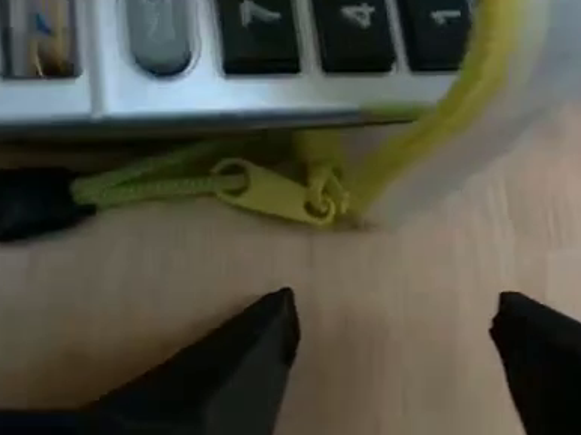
(1) How far above or below the gripper's pointing line does the calculator located at (17, 39) sit in the in-hand camera, in mm?
Solution: 56 millimetres up.
(2) In which direction and by how much should the end effector translate sideways to align with the calculator located at (17, 39), in mm?
Solution: 59 millimetres to the left.
